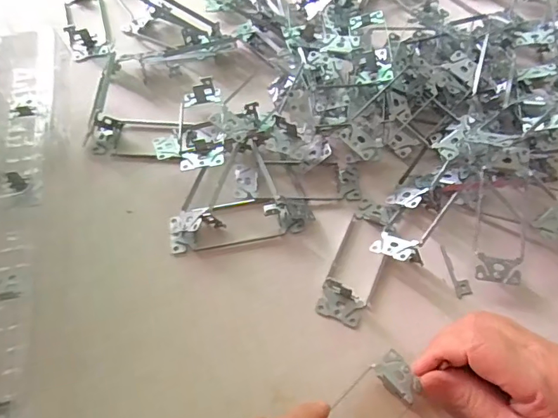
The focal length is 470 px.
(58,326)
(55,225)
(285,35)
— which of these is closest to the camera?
(58,326)

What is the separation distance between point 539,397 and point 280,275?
0.611 ft

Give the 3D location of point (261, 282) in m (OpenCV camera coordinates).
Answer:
(-0.013, 0.055, 0.356)

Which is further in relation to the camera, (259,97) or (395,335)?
(259,97)

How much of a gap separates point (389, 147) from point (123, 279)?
0.24 meters

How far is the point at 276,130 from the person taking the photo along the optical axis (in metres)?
0.40

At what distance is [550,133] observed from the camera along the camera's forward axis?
381mm

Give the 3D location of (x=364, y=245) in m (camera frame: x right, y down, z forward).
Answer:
(0.068, 0.029, 0.370)

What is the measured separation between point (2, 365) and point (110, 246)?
103 millimetres

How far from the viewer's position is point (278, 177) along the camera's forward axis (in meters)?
0.40

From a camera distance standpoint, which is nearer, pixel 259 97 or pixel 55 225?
pixel 55 225

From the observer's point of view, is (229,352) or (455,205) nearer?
(229,352)

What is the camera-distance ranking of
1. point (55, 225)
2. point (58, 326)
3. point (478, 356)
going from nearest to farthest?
point (478, 356) < point (58, 326) < point (55, 225)

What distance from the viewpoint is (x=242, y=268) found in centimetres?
36.1

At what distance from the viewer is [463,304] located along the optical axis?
349 millimetres

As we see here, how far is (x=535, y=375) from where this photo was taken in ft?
0.83

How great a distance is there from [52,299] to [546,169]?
1.323 ft

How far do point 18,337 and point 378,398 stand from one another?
0.784 feet

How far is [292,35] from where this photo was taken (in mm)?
438

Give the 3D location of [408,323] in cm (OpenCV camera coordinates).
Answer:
(9.6, 8.5, 34.4)

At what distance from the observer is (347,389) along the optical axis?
1.054ft

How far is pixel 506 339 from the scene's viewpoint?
0.27 meters

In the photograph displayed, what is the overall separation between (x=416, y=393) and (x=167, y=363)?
172 millimetres
